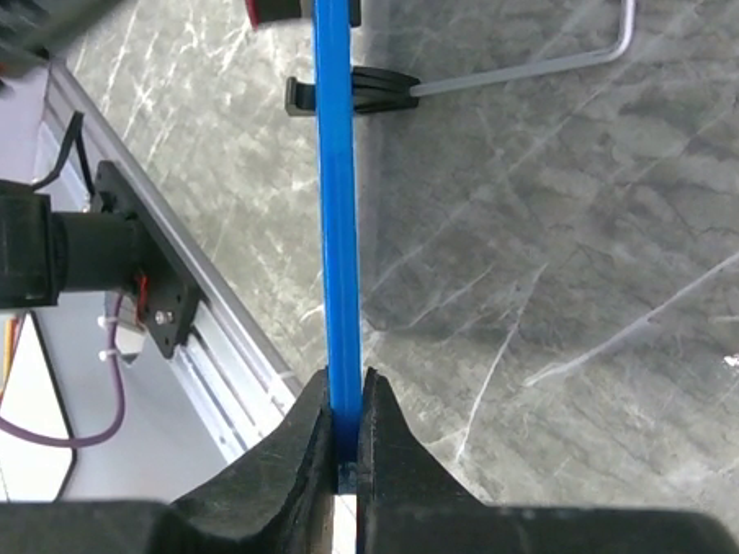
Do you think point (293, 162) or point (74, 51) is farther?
point (74, 51)

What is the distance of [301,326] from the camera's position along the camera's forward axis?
37.1 centimetres

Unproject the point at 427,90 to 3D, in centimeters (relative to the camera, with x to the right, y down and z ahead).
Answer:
(2.6, -8.4, 29.3)

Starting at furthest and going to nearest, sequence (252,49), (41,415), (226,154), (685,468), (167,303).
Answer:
(41,415) → (167,303) → (226,154) → (252,49) → (685,468)

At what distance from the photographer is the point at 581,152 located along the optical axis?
0.777 feet

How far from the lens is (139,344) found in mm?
535

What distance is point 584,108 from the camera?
23.5cm

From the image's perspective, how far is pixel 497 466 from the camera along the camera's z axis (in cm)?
26.8

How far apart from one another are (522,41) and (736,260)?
0.384ft

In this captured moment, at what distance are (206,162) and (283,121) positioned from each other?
0.095 m

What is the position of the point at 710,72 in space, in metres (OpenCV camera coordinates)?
(0.107, -0.064, 0.203)

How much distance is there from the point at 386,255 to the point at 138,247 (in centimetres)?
26.6

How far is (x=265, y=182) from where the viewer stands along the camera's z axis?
1.291 ft

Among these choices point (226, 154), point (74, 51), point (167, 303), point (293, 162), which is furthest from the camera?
point (74, 51)

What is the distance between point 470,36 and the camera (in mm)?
274

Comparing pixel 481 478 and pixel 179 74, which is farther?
pixel 179 74

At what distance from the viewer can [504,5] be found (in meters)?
0.261

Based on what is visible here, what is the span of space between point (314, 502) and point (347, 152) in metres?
0.061

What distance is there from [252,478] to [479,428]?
20.5cm

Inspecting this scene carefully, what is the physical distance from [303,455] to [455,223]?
0.202m

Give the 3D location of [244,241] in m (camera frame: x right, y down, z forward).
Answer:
(-0.080, -0.023, 0.414)

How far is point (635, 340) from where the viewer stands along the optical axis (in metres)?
0.222

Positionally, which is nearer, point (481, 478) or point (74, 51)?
point (481, 478)
